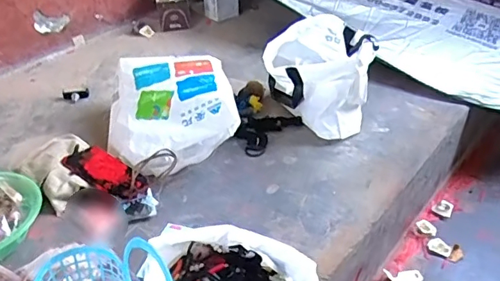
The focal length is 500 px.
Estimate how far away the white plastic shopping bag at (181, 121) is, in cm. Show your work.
Opposite edges: (109, 119), (240, 119)
Physical size ≈ 30.5 cm
Size in pixels = 240 - 109 = 131 px
Depth = focal length * physical size / size in pixels = 500 * 30.5 / 131 = 116.4 cm
